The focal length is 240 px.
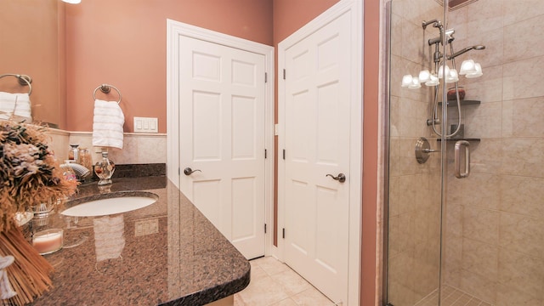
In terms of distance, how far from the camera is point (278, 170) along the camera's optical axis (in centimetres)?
231

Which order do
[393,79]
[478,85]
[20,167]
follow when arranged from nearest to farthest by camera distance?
1. [20,167]
2. [393,79]
3. [478,85]

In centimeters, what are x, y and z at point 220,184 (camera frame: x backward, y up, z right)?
(-216, -28, -47)

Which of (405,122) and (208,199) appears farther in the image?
(208,199)

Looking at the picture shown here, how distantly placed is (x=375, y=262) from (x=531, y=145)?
1265 mm

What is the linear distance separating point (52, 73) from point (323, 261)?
2.16m

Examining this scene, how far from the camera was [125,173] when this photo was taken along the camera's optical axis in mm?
1767

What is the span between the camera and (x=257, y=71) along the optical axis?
2.30 meters

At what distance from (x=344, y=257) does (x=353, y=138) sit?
814 mm

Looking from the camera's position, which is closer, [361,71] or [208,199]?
[361,71]

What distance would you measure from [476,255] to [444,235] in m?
0.22

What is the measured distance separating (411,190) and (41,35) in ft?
7.59

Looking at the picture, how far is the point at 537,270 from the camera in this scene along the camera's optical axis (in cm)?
150

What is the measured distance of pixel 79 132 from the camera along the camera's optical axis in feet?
5.38

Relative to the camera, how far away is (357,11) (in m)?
1.50

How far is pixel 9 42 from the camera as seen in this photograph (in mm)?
956

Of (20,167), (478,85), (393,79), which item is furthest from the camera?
(478,85)

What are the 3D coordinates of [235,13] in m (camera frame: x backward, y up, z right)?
(-2.20, 1.30, -0.34)

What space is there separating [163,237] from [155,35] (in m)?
1.82

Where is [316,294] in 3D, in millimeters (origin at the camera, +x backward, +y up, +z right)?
(-1795, -1072, 338)

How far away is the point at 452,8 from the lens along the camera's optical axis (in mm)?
1804

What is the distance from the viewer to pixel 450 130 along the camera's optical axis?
1.76 m

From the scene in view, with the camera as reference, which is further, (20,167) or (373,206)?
(373,206)
